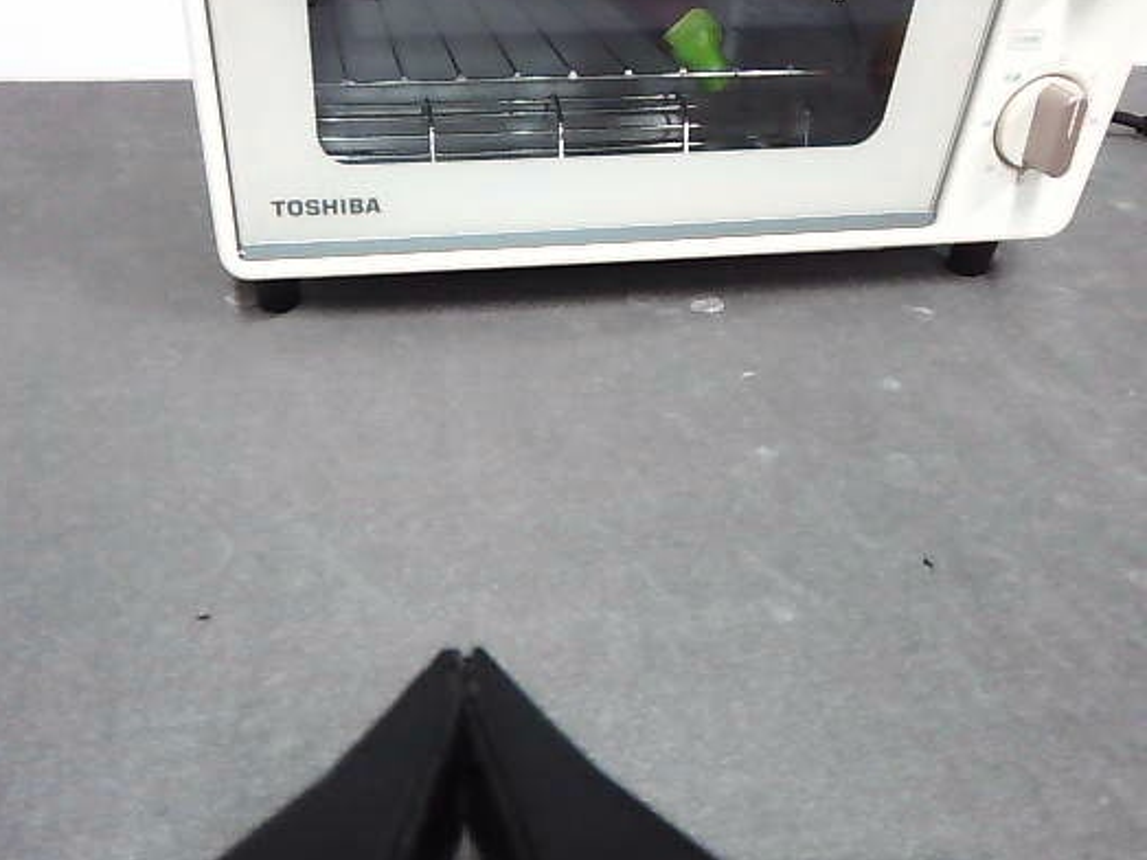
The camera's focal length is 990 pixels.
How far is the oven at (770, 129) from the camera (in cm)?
38.7
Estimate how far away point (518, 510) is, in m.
0.325
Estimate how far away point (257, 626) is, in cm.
28.4
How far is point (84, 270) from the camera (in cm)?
45.6
